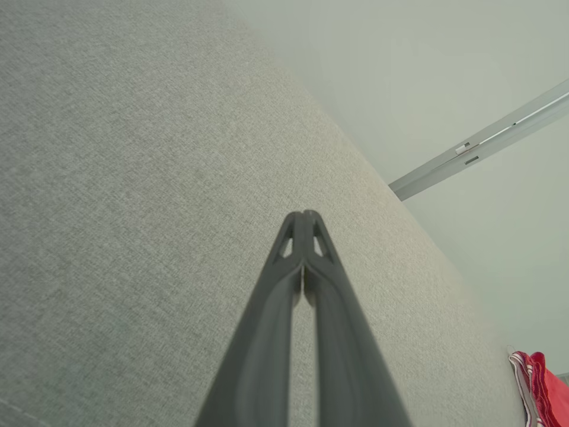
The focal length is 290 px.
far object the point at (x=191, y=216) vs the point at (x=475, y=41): The point at (x=475, y=41).
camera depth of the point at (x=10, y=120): 14.8 cm.
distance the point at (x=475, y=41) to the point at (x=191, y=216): 71.2 cm.
